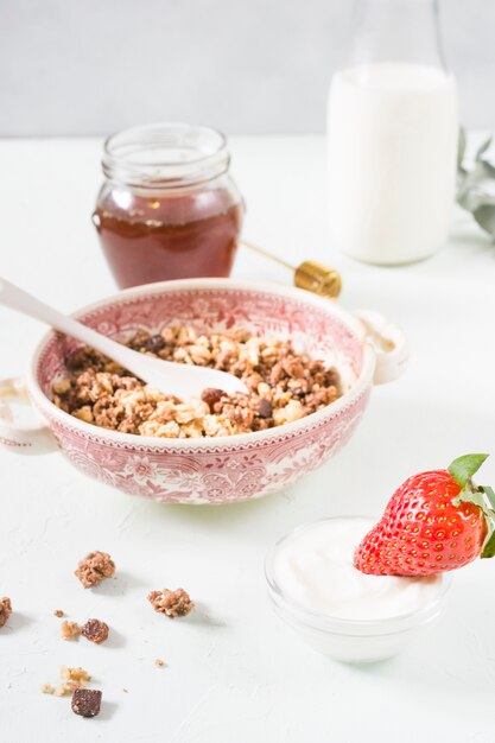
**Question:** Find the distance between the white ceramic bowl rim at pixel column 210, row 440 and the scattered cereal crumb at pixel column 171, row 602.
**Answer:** The actual distance between the white ceramic bowl rim at pixel column 210, row 440 and the scattered cereal crumb at pixel column 171, row 602 is close to 6.4 centimetres.

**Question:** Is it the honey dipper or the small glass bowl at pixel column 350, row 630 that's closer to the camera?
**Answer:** Comparing how far the honey dipper and the small glass bowl at pixel column 350, row 630 are from the camera, the nearer is the small glass bowl.

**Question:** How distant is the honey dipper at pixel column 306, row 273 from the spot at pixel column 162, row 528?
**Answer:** Straight-line distance, the spot at pixel column 162, row 528 to the honey dipper at pixel column 306, row 273: 22.5 centimetres.

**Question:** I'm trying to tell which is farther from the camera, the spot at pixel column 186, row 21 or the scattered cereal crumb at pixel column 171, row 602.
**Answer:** In this photo, of the spot at pixel column 186, row 21 and the scattered cereal crumb at pixel column 171, row 602, the more distant one is the spot at pixel column 186, row 21.

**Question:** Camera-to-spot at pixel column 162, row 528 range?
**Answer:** The spot at pixel column 162, row 528 has a depth from the camera of 70.7 centimetres.

